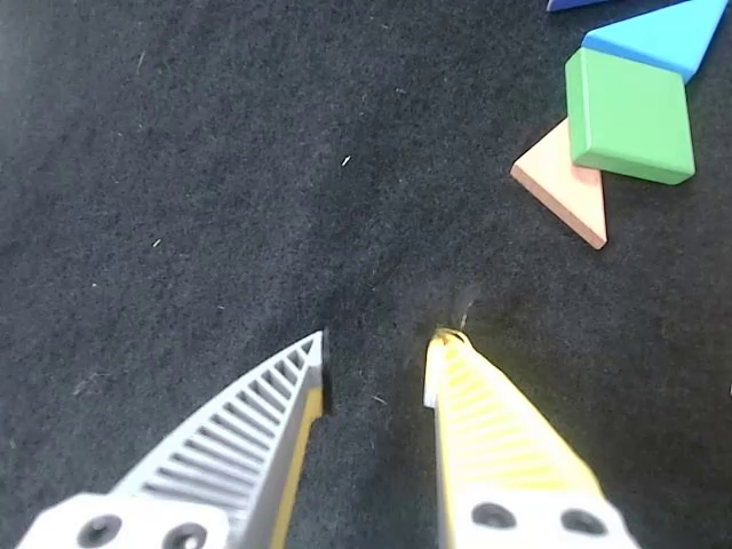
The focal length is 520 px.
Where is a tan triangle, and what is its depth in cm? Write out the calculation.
Location: (567, 188)
Edge pixels: (536, 144), (605, 223)
Apparent size = √((605 - 536)² + (223 - 144)²) = 105 px
True size ≈ 2.9 cm
Depth = focal length × true size / apparent size = 520 × 2.9 / 105 = 14.4 cm
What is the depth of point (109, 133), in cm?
17.9
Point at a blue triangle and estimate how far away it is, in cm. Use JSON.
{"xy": [665, 34], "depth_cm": 15.4}
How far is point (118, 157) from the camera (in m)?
0.18
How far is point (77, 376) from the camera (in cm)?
15.9
